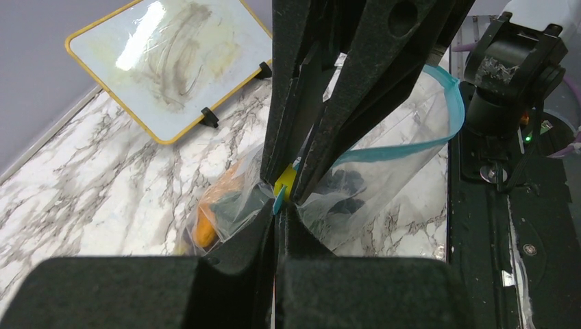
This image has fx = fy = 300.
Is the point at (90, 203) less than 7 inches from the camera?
No.
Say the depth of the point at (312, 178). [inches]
4.7 inches, roughly.
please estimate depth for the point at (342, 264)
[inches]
Roughly 1.3 inches.
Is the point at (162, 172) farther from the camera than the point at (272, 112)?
Yes.
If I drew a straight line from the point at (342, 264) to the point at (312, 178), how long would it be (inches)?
I get 3.4 inches.
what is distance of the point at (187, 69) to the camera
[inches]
Close to 19.7 inches.
